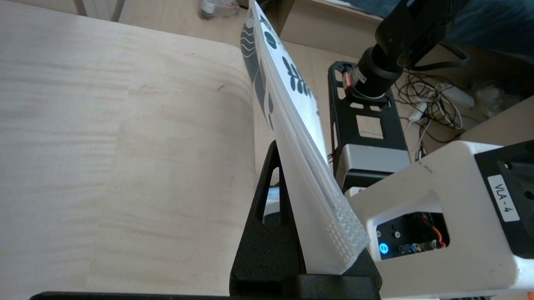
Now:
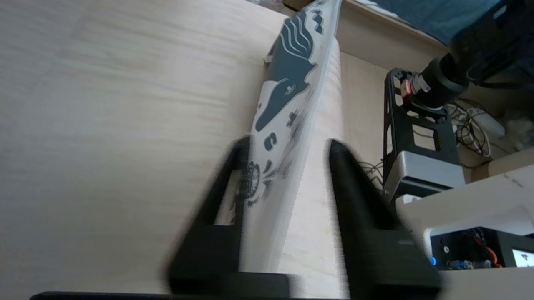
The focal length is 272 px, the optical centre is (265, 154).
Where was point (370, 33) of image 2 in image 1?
[328, 24]
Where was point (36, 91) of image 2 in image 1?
out of view
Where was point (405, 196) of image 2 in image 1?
[352, 188]
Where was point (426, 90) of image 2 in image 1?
[363, 80]
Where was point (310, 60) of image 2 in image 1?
moved
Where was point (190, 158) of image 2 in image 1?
[73, 199]
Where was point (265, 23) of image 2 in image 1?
[161, 47]
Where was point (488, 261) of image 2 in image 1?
[434, 241]
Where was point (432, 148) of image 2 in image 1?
[379, 136]
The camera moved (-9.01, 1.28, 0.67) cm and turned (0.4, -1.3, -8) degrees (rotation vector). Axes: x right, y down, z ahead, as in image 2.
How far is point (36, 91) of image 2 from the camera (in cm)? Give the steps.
Match in image 1: out of view, so can't triangulate
Depth by eye: about 18.8 cm
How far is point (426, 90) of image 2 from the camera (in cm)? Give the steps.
Match in image 1: (363, 80)
Lens distortion: small
Corrected for the turn = (363, 80) rotated by (-0.4, 1.3, 8) degrees = (379, 96)
Shift in x = 379 - 426 = -47 px
Pixels from centre = 379 - 265 = 114 px
Depth = (focal length * move right - pixels from centre * move ahead) / shift = (272 * (-9.01) - 114 * 0.67) / (-47) = (-2450.72 - 76.38) / (-47) = -2527.1 / (-47) = 53.8 cm
